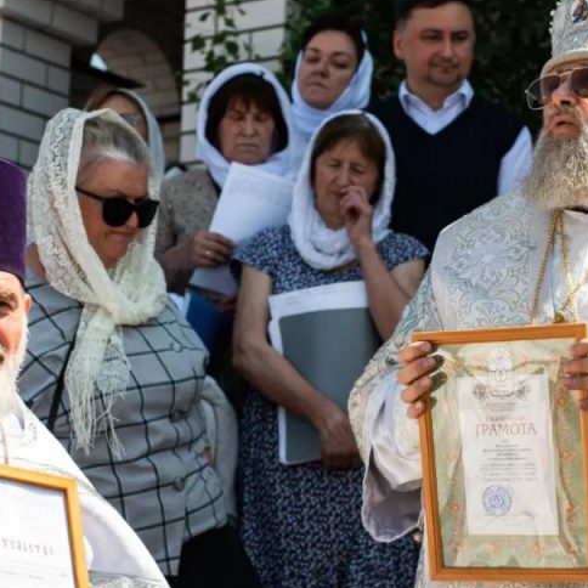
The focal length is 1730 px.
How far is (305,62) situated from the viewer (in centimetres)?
658

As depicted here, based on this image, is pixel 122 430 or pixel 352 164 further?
pixel 352 164

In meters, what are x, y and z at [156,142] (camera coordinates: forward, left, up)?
(5.82, 0.46, 0.50)

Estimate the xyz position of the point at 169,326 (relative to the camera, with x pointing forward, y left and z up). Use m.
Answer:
(4.57, 0.33, -0.09)

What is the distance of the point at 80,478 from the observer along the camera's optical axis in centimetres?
347

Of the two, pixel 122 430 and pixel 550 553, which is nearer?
pixel 550 553

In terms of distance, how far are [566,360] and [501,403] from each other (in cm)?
17

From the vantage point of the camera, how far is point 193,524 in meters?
4.42

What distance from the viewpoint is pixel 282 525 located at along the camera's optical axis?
17.0 ft

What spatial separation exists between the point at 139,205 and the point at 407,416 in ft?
3.91

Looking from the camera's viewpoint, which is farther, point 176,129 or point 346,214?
point 176,129

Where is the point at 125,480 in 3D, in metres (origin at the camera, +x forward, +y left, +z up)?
(4.31, 0.42, -0.47)

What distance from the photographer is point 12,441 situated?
3.40m

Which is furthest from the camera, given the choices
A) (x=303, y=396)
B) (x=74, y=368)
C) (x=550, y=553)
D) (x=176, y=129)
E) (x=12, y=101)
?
(x=176, y=129)

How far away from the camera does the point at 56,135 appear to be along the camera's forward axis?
14.4 ft

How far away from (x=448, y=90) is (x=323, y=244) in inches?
38.0

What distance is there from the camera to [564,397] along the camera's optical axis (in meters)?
3.21

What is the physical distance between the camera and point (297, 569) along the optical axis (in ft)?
16.8

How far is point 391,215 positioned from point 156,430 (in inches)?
69.8

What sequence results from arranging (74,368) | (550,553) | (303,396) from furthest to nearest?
(303,396) → (74,368) → (550,553)

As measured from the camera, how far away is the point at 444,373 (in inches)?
131

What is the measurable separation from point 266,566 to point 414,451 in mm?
1740

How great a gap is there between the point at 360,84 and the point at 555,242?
3.09 m
